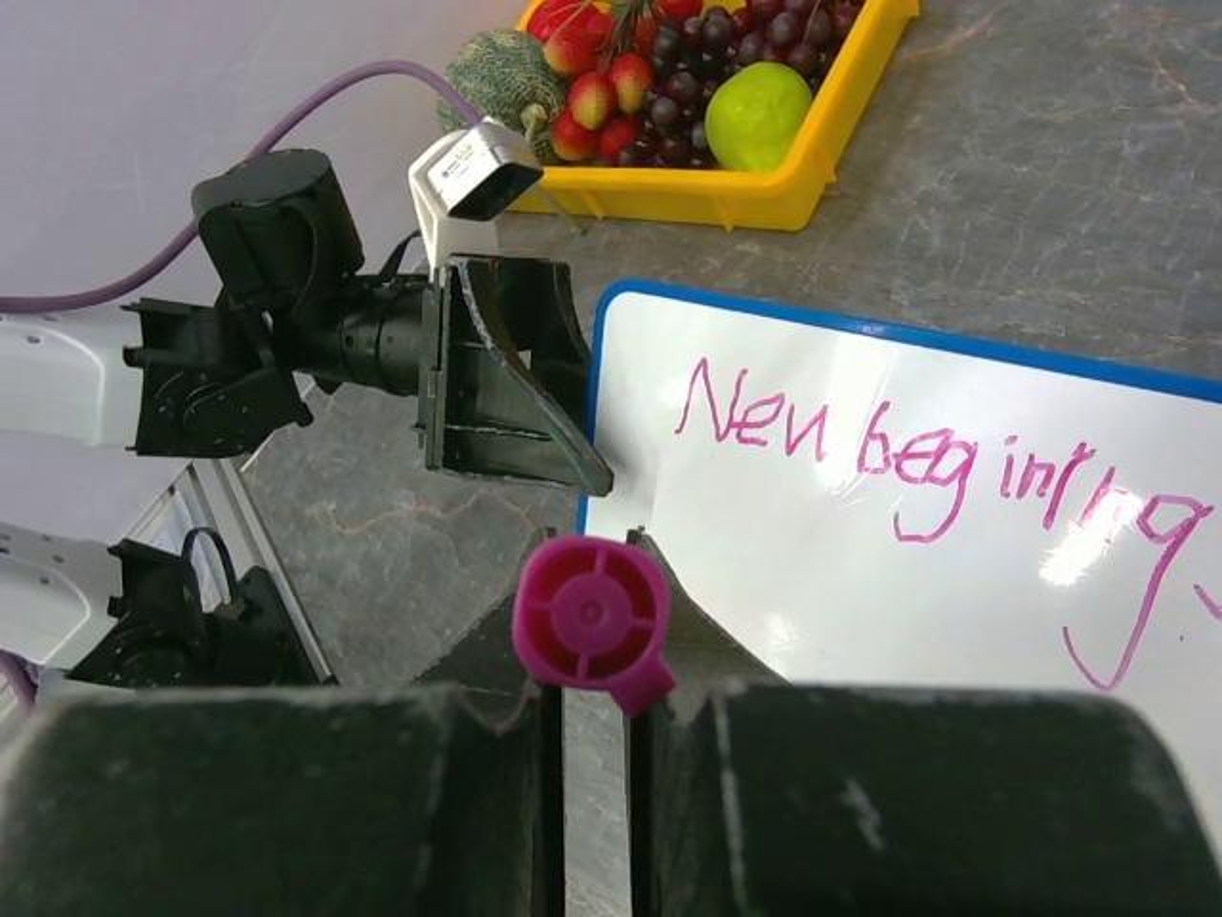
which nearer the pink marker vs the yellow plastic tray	The pink marker.
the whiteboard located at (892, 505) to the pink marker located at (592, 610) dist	225 mm.
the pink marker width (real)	16 mm.
